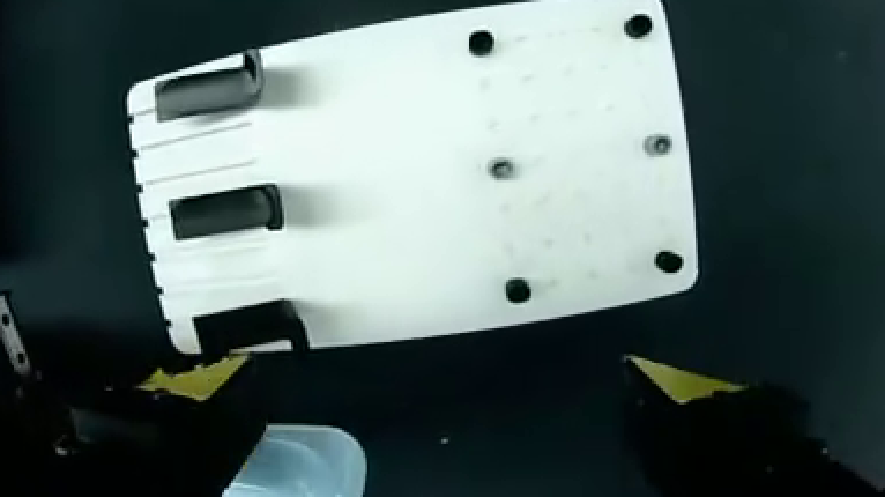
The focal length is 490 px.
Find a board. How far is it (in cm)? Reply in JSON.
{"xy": [433, 172], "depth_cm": 23.4}
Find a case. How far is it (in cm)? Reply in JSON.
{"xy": [287, 486], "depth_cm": 9.2}
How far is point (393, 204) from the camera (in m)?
0.236
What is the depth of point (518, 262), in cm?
23.6
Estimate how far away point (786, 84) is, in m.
0.231
